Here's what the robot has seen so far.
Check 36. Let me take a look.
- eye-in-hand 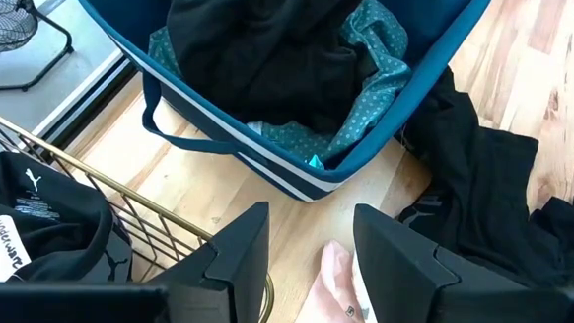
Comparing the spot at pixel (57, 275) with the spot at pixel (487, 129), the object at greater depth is the spot at pixel (487, 129).
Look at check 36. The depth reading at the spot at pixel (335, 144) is 29.9 cm.
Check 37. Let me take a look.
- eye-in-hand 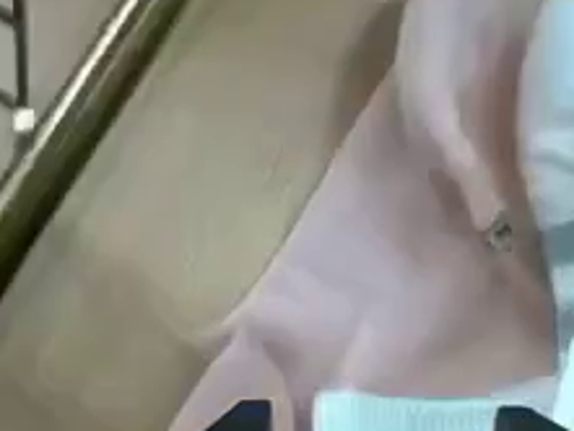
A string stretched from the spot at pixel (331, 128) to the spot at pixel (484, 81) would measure 3.6 cm.
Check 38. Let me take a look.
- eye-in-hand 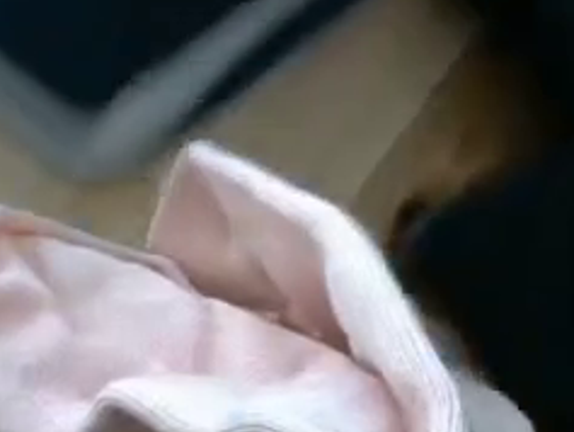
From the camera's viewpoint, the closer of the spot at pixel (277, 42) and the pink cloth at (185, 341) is the pink cloth at (185, 341).
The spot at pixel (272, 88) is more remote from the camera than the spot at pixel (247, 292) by 15.6 cm.
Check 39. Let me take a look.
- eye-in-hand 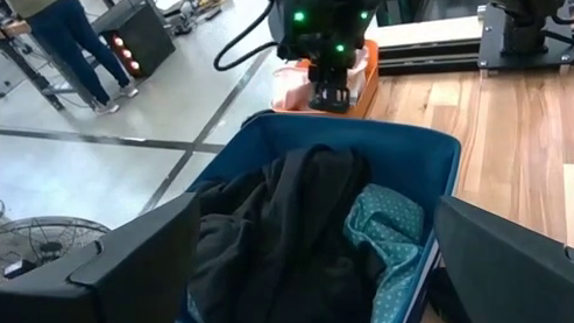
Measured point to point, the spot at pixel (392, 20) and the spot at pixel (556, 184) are 170.1 cm apart.
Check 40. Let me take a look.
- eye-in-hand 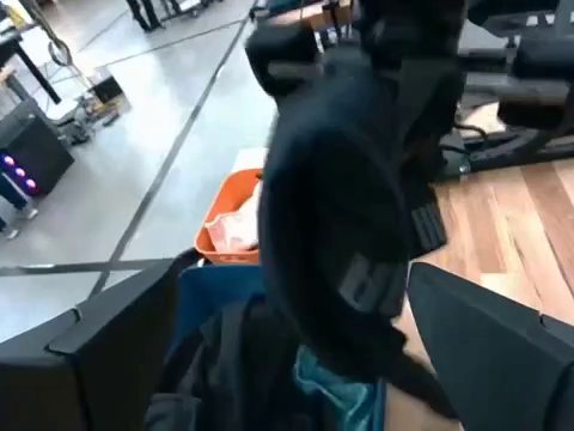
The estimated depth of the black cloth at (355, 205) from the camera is 17.5 cm.
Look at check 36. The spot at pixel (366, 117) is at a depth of 29.4 cm.
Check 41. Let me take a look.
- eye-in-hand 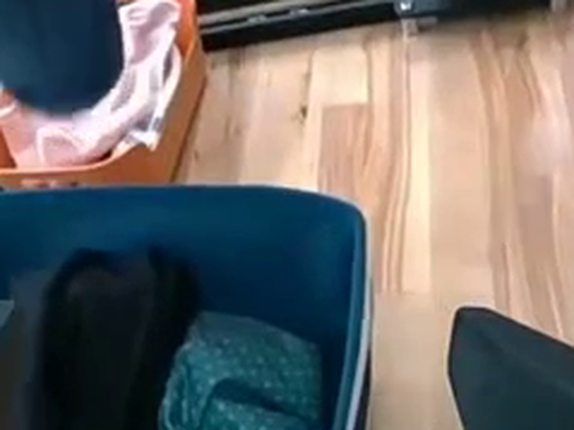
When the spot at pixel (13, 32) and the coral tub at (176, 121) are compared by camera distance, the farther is the coral tub at (176, 121).
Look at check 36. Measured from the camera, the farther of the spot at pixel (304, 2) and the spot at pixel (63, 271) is the spot at pixel (304, 2).
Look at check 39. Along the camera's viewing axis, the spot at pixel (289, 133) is 50.9 cm out.
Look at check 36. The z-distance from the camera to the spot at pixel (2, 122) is 20.8 cm.
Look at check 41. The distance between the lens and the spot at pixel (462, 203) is 52.4 cm.
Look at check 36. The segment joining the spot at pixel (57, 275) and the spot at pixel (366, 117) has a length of 26.1 cm.
